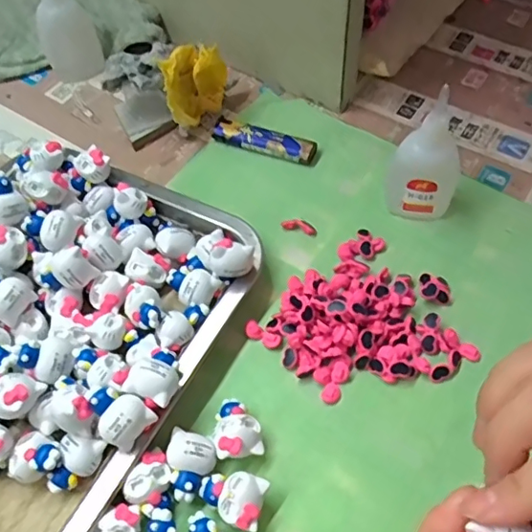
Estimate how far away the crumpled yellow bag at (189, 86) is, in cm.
40.9
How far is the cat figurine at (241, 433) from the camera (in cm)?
29.7
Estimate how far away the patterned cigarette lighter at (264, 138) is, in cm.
41.9
